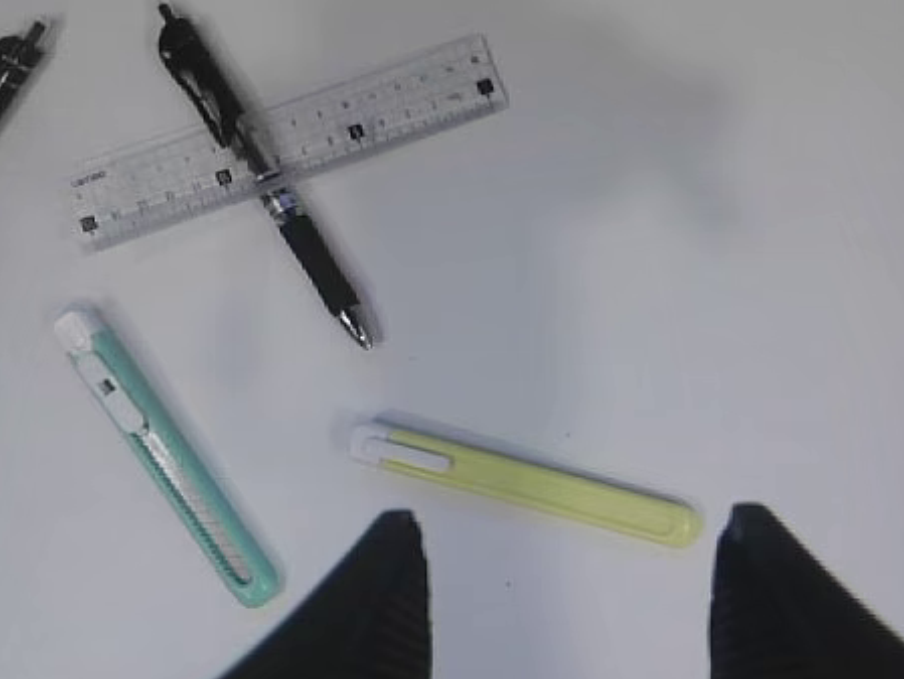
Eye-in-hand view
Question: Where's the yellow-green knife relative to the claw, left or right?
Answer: left

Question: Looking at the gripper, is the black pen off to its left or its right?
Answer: left

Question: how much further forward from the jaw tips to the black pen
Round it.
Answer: 0.25 metres

